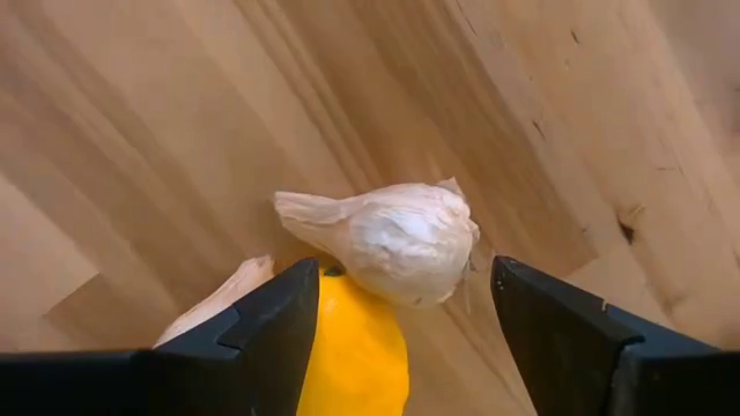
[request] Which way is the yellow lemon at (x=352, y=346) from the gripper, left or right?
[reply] Left
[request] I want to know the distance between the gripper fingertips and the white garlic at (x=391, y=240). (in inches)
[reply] 0.4in
